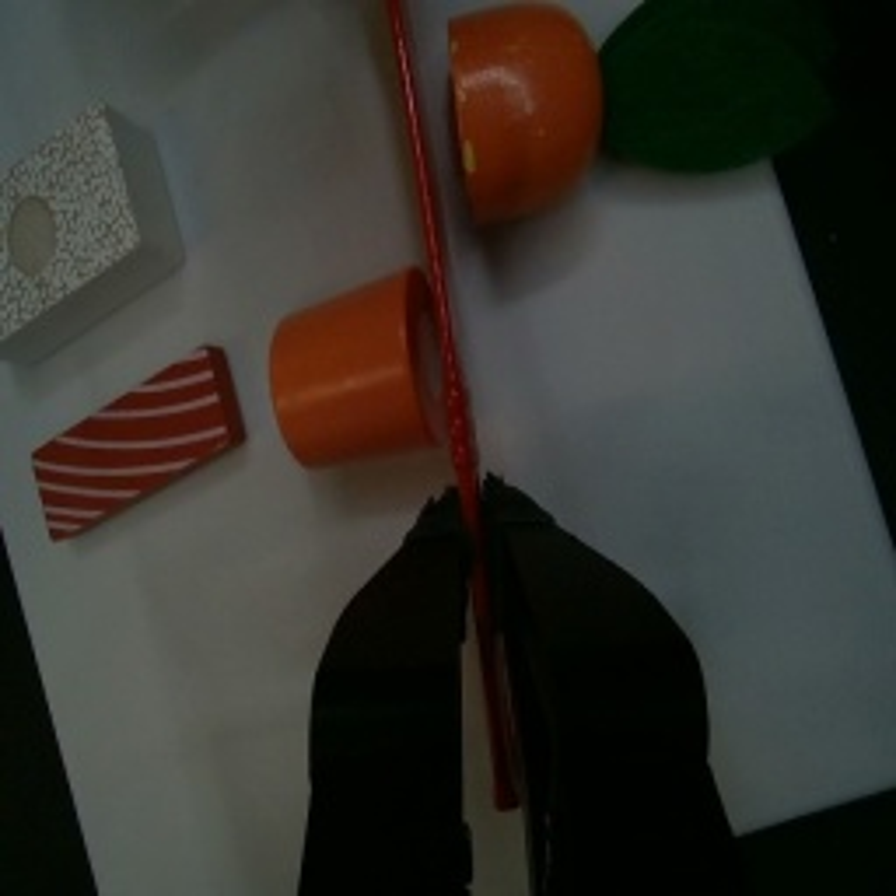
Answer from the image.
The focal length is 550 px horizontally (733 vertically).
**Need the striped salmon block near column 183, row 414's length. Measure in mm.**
72 mm

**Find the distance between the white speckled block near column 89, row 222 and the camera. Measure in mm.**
168 mm

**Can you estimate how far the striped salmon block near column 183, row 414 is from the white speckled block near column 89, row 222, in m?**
0.053 m

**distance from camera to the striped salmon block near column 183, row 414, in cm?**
17.1 cm

